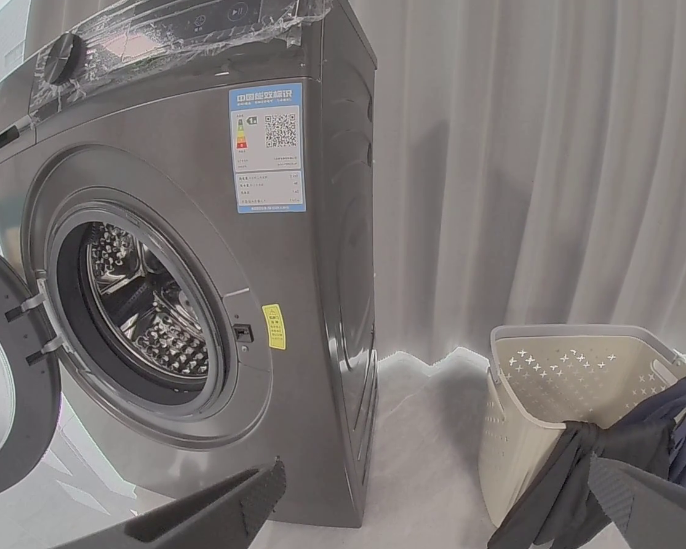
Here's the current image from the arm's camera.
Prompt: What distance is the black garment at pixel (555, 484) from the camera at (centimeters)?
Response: 30.4 cm.

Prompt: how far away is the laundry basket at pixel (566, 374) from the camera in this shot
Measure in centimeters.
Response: 54.3 cm.

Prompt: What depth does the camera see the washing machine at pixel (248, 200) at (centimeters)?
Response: 30.1 cm.

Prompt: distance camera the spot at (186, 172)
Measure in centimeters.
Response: 30.4 cm.

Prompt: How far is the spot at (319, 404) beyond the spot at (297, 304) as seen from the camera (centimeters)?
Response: 5.1 cm.

